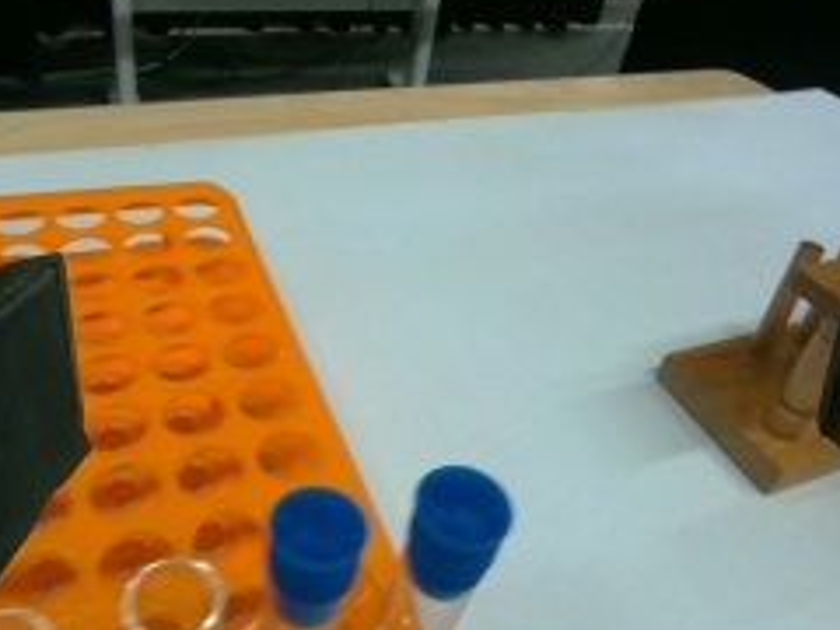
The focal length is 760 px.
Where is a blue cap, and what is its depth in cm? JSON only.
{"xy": [463, 509], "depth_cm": 12.5}
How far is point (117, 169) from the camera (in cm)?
41.9
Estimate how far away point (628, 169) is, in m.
0.51
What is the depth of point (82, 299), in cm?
26.1
